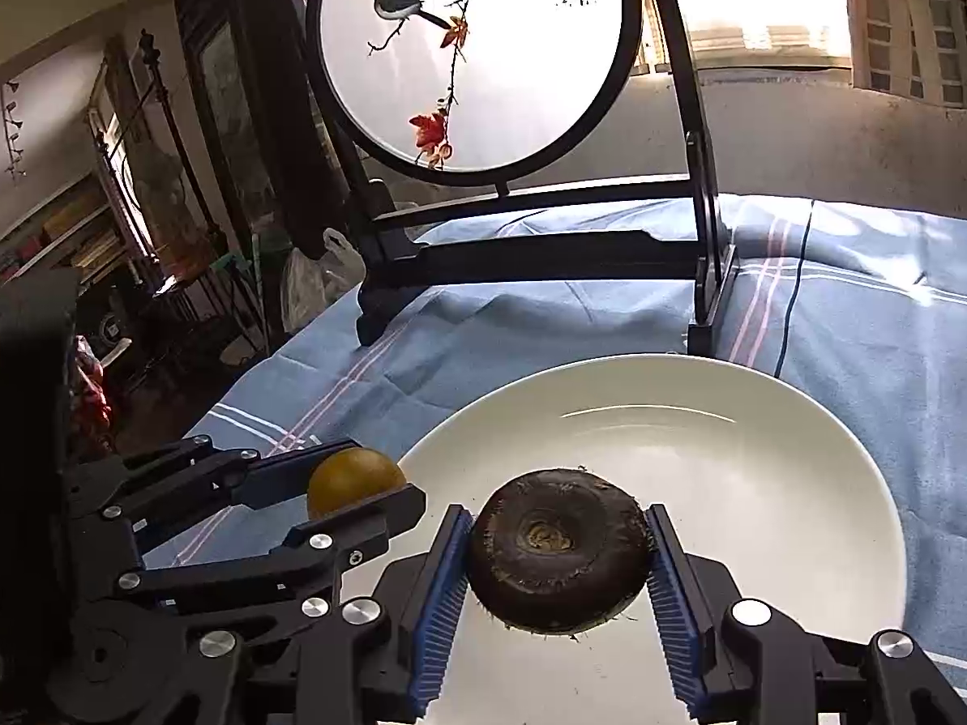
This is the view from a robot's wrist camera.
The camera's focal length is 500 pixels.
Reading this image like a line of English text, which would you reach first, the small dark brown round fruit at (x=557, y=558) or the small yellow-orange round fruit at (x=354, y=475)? the small yellow-orange round fruit
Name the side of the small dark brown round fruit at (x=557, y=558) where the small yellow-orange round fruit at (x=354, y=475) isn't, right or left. right
